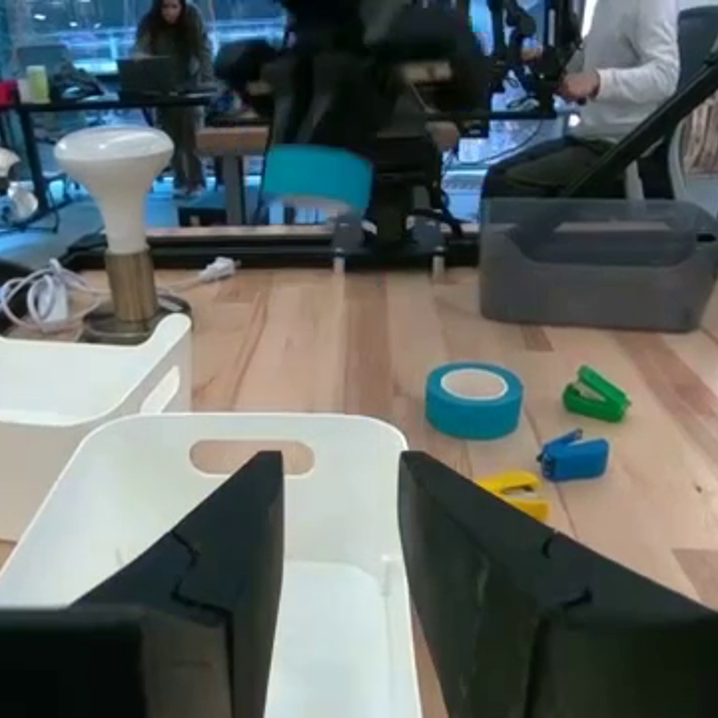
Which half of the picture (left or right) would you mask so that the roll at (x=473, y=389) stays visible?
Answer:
left
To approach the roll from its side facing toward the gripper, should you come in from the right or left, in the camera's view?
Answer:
left
